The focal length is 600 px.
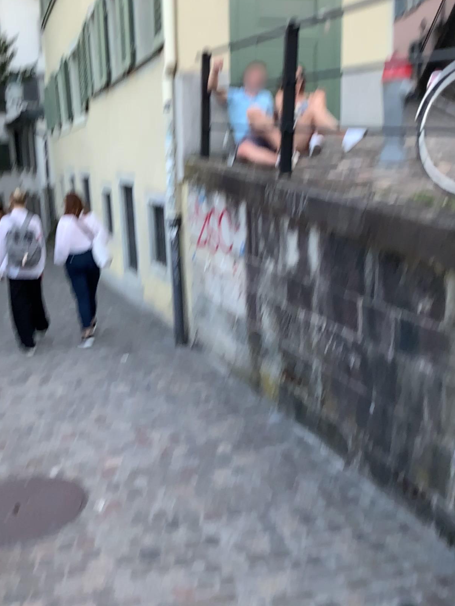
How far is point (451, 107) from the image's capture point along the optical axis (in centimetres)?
301

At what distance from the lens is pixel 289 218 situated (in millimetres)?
3641

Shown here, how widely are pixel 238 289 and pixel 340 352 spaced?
59.6 inches

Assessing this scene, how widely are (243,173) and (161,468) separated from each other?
6.87 ft

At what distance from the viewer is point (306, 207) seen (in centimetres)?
339

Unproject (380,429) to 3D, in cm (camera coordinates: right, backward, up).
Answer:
(76, -305, -63)

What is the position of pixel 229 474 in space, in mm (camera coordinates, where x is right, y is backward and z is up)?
(11, -3470, -973)

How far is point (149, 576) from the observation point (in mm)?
2589

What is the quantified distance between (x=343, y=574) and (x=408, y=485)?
570 mm

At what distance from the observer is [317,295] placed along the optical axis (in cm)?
352

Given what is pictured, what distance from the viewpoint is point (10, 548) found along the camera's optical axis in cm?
287

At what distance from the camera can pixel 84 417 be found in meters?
4.47

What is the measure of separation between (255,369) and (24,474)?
177cm

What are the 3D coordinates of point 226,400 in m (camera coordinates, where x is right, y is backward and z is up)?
(-0.01, -4.67, -0.75)

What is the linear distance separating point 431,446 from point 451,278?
2.54 feet

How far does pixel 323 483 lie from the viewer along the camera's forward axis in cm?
328

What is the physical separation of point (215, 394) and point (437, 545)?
2399 mm

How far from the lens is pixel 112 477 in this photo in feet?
11.6

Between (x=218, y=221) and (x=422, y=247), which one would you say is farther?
(x=218, y=221)
